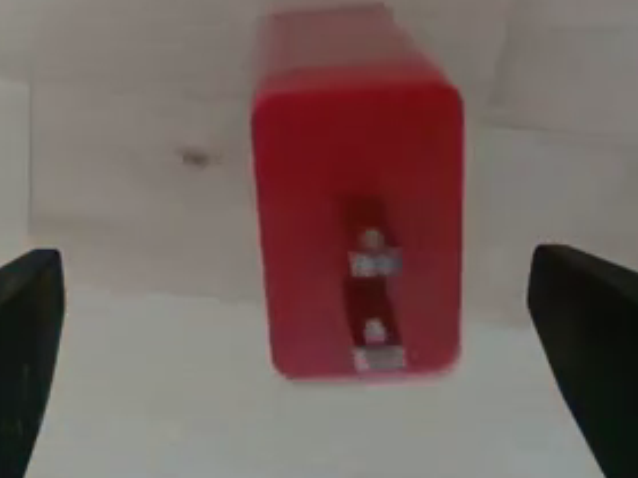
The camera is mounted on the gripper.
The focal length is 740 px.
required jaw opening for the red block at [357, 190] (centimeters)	2.6
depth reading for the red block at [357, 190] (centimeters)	9.3
